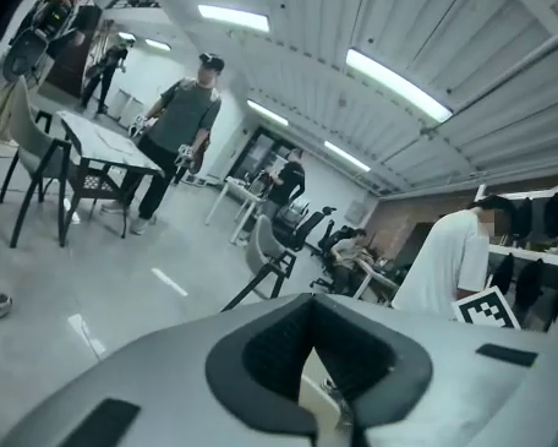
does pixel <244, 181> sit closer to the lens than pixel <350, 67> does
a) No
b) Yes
a)

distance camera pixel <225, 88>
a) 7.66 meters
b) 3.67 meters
b)

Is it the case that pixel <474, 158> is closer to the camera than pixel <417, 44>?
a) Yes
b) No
b)

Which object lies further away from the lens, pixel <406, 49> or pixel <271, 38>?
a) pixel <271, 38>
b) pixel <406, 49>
a)

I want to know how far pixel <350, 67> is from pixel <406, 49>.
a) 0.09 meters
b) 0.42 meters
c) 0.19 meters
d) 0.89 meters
d)

